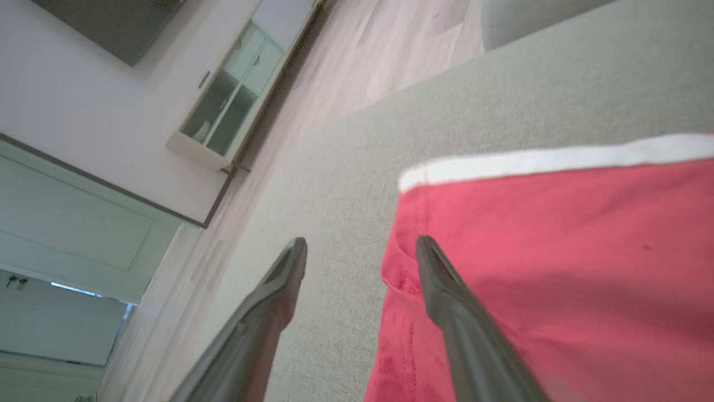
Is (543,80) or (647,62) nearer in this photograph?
(647,62)

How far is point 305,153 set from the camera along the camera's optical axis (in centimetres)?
48.2

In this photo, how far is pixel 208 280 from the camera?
1694mm

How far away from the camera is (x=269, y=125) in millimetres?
2419

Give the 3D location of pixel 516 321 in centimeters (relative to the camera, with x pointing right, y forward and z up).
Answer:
(8.3, 14.1, -5.1)

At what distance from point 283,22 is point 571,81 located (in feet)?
8.216

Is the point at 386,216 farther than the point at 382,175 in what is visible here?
No

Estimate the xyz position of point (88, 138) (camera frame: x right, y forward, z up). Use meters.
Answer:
(-1.575, 1.545, 0.500)

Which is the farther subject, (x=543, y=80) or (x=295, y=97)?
(x=295, y=97)

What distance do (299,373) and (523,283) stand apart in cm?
19.9

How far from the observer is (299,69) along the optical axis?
8.295 feet

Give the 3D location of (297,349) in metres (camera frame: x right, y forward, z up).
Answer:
(-0.056, 0.257, -0.119)

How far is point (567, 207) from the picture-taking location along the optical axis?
0.142 meters

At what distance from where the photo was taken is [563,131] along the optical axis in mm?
159

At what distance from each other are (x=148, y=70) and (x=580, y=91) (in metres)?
2.316

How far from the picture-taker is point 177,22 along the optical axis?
1755mm

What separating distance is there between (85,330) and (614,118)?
3.112 meters

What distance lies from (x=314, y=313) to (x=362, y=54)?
1694mm

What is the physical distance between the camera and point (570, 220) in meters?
0.139

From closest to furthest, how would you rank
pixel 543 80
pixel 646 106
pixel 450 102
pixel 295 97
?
pixel 646 106 < pixel 543 80 < pixel 450 102 < pixel 295 97

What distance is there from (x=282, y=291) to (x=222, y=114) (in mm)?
2240

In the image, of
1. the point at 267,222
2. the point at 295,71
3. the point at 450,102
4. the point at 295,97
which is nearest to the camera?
the point at 450,102

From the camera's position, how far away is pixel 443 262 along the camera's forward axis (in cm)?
9.2
